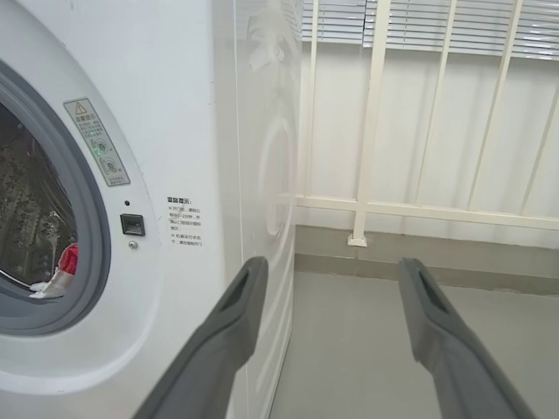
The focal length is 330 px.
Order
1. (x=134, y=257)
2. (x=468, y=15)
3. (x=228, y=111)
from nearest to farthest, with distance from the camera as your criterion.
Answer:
(x=228, y=111) → (x=134, y=257) → (x=468, y=15)

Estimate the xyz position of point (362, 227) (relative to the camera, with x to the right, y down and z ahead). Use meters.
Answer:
(0.330, 0.071, 1.295)

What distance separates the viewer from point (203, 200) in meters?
0.312

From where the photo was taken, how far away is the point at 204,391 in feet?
0.211

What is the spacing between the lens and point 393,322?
0.941 meters

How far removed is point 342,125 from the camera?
1301 mm

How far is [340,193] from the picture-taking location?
1368 millimetres

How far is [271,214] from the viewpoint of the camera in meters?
0.514

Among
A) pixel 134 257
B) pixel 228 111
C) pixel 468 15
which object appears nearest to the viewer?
pixel 228 111

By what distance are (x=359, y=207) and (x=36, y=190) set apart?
979 mm

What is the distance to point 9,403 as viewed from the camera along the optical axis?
464 mm

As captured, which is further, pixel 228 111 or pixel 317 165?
pixel 317 165

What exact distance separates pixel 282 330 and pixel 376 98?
0.837 meters

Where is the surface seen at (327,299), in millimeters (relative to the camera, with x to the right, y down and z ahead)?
(156, 298, 1060)

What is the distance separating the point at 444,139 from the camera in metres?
1.257

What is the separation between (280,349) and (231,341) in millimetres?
703

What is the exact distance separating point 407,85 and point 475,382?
1.363 meters

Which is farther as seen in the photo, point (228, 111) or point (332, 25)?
point (332, 25)

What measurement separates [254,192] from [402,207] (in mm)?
973

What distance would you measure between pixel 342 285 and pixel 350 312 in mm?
161

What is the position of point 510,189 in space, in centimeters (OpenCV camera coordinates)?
(92.9, -8.6, 123.6)

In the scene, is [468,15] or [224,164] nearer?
[224,164]

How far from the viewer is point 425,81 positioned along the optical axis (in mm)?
1225
